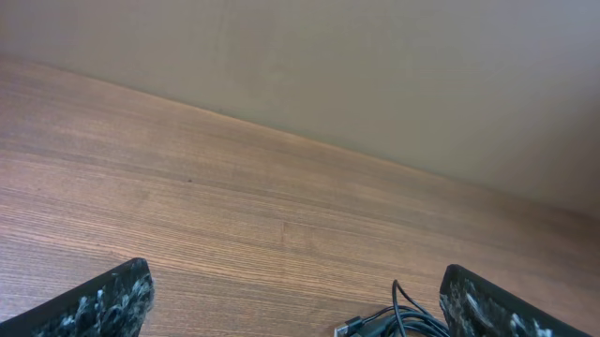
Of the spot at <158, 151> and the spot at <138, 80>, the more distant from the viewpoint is the spot at <138, 80>.
